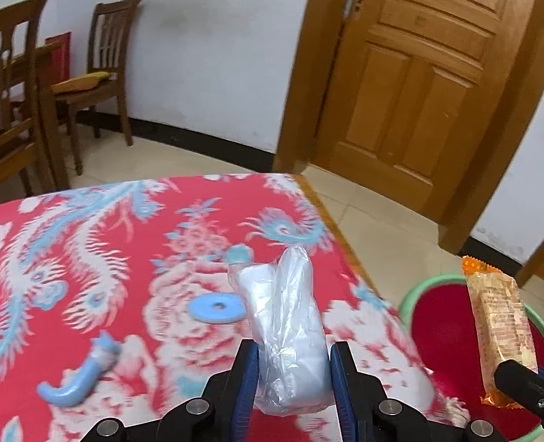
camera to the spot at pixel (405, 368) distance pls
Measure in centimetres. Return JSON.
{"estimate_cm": 21}
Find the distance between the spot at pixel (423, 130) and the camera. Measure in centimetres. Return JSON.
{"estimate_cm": 127}
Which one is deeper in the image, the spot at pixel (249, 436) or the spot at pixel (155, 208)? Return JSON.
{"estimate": "spot at pixel (155, 208)"}
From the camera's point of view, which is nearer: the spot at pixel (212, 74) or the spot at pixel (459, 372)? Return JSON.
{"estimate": "spot at pixel (459, 372)"}
